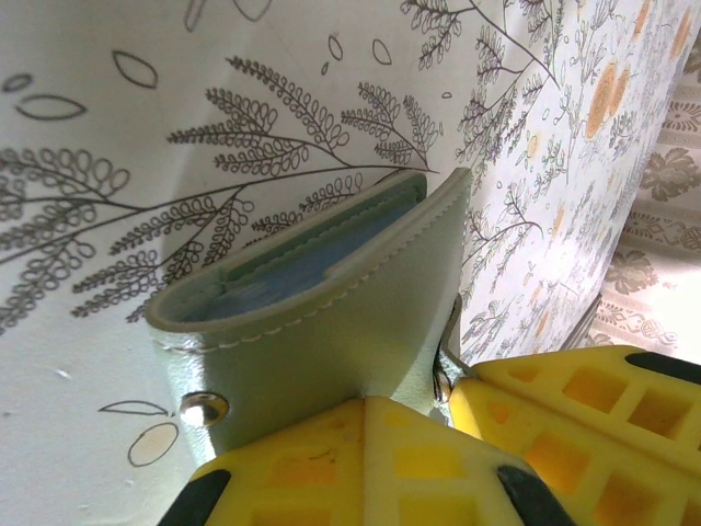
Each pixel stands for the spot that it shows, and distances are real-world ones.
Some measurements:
point-to-point distance the spot at pixel (217, 406)–the spot at pixel (675, 103): 650 mm
point-to-point distance the spot at pixel (313, 334)–the spot at pixel (661, 96): 475 mm
point-to-point distance the spot at pixel (685, 143)–the spot at pixel (344, 25): 616 mm
front-most of the spot at pixel (313, 334), the spot at pixel (661, 96): the spot at pixel (313, 334)
nearer of the spot at pixel (344, 25) and the spot at pixel (685, 143): the spot at pixel (344, 25)
